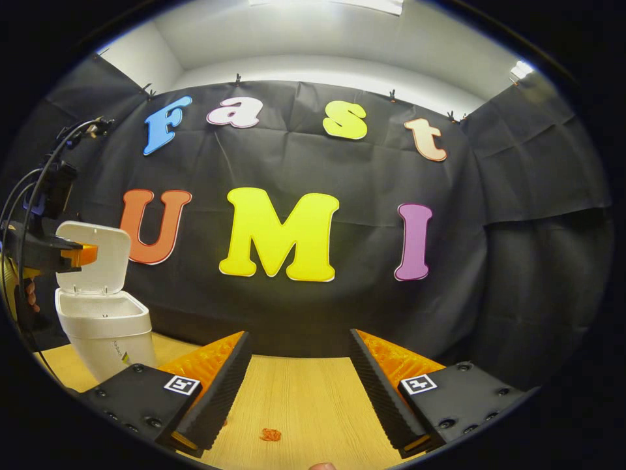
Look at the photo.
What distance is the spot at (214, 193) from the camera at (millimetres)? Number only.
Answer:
662
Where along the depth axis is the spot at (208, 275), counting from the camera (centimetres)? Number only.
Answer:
61.4
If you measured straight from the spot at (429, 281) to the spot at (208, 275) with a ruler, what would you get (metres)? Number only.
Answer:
0.808
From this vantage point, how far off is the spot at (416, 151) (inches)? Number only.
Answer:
31.2
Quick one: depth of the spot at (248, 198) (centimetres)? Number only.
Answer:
68.0
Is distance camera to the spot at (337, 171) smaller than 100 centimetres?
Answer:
Yes.
